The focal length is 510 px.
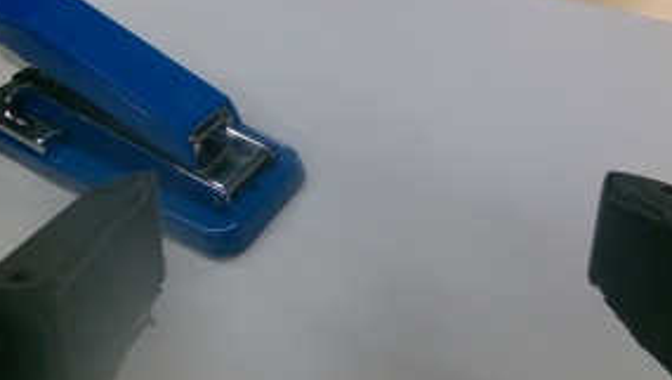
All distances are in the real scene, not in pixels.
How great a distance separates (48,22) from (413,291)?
5.87 inches

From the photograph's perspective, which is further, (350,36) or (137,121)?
(350,36)

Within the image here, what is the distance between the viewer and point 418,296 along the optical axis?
0.155 meters

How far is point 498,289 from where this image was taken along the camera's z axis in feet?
0.510

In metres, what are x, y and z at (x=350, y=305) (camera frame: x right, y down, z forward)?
(0.004, 0.034, 0.153)

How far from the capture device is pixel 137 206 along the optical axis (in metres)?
0.084

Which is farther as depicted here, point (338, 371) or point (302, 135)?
point (302, 135)

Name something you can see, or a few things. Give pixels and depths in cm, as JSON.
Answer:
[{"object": "stapler", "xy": [123, 93], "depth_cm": 16.0}]

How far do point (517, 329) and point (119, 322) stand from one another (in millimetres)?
110

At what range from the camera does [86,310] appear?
0.068m

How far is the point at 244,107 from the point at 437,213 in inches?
3.80

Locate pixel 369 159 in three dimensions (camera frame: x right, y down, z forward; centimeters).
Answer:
(1.3, -1.2, 19.5)

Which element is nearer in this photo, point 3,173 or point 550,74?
point 3,173

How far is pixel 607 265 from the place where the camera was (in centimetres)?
8.9

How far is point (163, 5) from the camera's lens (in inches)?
11.22

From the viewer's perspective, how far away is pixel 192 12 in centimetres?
27.8

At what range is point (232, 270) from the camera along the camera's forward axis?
0.163 meters
